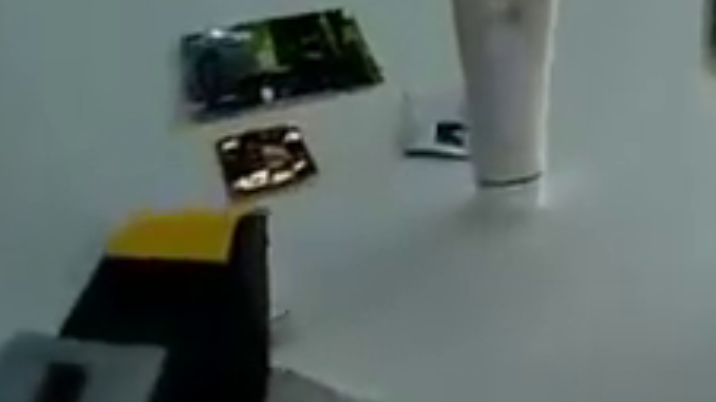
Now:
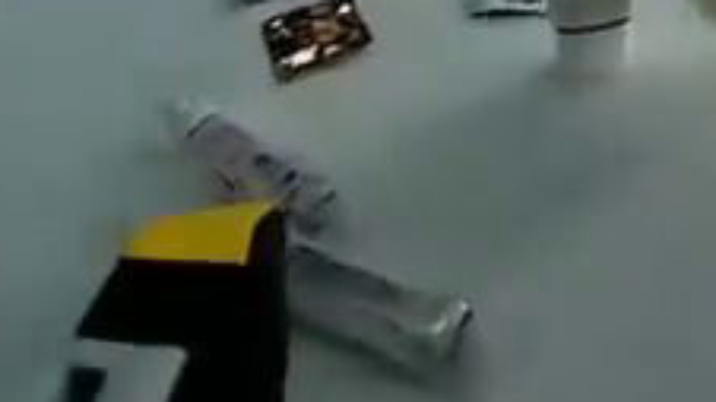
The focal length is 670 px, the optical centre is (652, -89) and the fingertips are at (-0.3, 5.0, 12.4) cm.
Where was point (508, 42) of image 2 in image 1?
[436, 182]
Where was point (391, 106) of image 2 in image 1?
[334, 232]
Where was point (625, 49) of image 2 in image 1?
[540, 195]
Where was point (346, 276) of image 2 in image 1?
[297, 382]
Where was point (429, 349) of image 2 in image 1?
out of view
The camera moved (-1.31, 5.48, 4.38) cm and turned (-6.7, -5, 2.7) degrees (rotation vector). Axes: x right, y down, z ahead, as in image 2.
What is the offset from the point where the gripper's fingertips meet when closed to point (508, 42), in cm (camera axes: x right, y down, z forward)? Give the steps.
Match in image 1: (436, 182)
Lens distortion: too large to triangulate
Estimated depth ~ 36.5 cm
Right of the camera ~ -8.1 cm
Down from the camera ~ 7.4 cm
From the fingertips = (right, down, depth) - fingertips = (-8.1, 7.4, 36.5) - (-0.3, 5.0, 12.4) = (-7.8, 2.4, 24.1) cm
Is that point where the fingertips would close? no
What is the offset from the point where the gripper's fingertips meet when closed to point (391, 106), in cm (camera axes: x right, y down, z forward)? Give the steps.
Match in image 1: (334, 232)
Lens distortion: too large to triangulate
Estimated depth ~ 31.4 cm
Right of the camera ~ -13.4 cm
Down from the camera ~ 10.0 cm
From the fingertips = (right, down, depth) - fingertips = (-13.4, 10.0, 31.4) - (-0.3, 5.0, 12.4) = (-13.1, 5.0, 19.0) cm
Is that point where the fingertips would close? no
